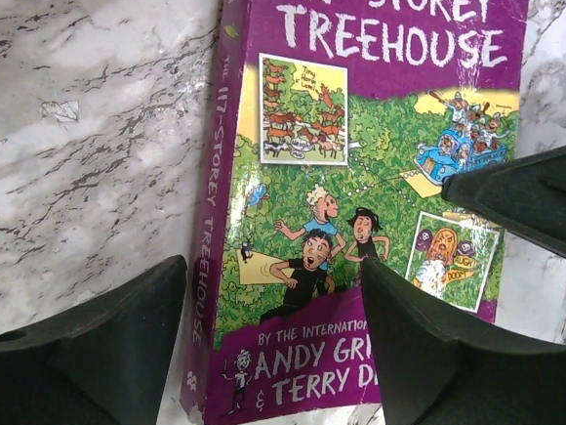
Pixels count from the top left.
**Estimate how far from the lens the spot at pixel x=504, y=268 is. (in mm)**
The spot at pixel x=504, y=268 lies at roughly 230 millimeters from the camera.

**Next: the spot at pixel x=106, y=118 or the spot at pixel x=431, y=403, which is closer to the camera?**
Of the spot at pixel x=106, y=118 and the spot at pixel x=431, y=403, the lower depth value goes to the spot at pixel x=431, y=403.

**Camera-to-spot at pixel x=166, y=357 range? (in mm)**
The camera sees the spot at pixel x=166, y=357 at a depth of 127 millimeters.

